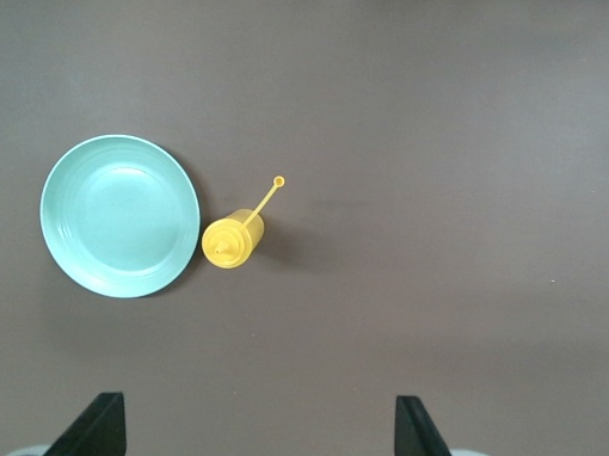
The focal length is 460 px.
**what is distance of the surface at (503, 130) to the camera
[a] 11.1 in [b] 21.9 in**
[b] 21.9 in

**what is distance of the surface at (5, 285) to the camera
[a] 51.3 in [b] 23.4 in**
[b] 23.4 in

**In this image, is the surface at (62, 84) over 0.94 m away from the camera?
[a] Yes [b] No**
[b] No

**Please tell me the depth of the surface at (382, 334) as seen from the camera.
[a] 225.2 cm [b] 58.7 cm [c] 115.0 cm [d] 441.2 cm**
[b] 58.7 cm

